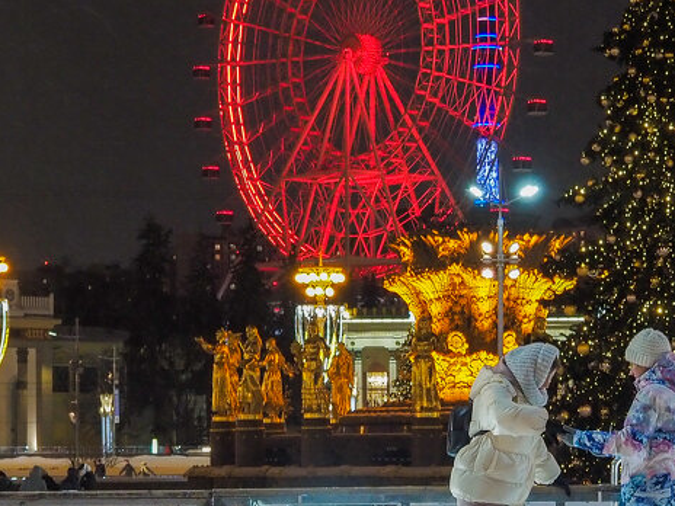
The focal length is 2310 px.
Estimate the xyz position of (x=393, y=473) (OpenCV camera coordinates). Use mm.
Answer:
(1337, 5255, 54950)

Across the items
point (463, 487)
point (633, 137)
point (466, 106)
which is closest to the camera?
point (463, 487)

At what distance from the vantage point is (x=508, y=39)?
191 ft

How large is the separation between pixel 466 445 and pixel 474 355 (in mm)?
54629

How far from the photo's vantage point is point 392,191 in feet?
196

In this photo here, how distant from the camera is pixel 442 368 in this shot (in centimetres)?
6656

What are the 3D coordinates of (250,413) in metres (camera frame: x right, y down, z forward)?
(-2.33, 4.34, 62.30)

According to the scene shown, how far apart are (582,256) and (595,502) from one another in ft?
84.1

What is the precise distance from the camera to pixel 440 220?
66.9 metres

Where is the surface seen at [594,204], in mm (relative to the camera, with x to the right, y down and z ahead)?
(4624, -878, 41398)

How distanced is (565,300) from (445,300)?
2595cm

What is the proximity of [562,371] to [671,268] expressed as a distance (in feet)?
9.61

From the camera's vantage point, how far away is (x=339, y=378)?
63.3 metres

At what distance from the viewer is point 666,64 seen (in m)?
40.1

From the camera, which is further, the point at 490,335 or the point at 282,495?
the point at 490,335

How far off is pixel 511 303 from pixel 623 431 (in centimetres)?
5445

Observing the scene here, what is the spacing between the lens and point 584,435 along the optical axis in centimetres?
1306

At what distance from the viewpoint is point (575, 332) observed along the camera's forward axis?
141ft

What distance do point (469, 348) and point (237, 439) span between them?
9571 mm

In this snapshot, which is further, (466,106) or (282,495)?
(466,106)

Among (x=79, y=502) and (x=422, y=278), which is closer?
(x=79, y=502)

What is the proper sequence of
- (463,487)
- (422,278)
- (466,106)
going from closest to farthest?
(463,487)
(466,106)
(422,278)

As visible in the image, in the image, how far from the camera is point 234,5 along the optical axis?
61259mm
